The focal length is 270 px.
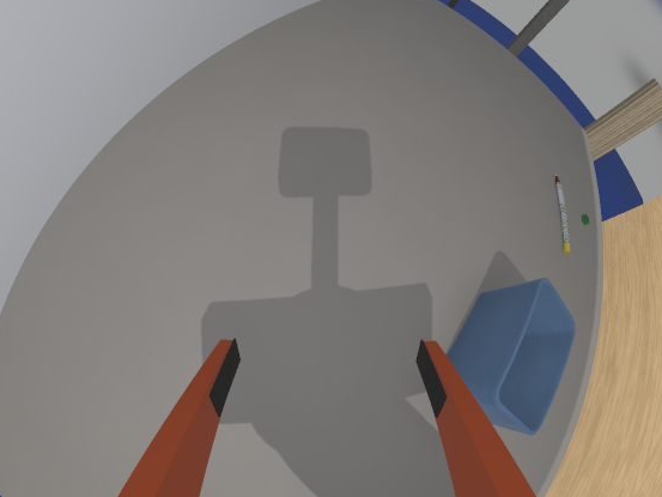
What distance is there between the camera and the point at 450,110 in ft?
0.901

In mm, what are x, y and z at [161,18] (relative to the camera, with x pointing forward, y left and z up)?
(163, 166, 225)

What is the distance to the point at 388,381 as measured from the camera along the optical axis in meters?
0.175

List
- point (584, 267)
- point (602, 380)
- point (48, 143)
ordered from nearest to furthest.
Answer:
point (48, 143) < point (584, 267) < point (602, 380)

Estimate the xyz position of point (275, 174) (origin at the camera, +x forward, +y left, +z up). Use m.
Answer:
(0.196, 0.041, 0.055)

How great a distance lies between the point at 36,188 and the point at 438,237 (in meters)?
0.375

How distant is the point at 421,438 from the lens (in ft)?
0.552

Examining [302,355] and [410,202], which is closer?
[302,355]

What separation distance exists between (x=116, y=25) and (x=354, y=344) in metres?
0.330

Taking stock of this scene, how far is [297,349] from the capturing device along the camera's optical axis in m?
0.167

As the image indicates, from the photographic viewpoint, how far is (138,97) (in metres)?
0.215

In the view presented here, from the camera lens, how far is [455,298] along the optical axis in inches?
8.13

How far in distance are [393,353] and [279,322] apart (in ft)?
0.272

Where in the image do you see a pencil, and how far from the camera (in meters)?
(563, 217), 0.279 meters

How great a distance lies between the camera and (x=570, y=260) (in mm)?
272

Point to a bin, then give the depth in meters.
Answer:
[499, 344], 0.148 meters

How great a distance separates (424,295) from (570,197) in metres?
0.351

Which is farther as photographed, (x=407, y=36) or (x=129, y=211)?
(x=407, y=36)

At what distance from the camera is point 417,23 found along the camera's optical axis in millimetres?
338
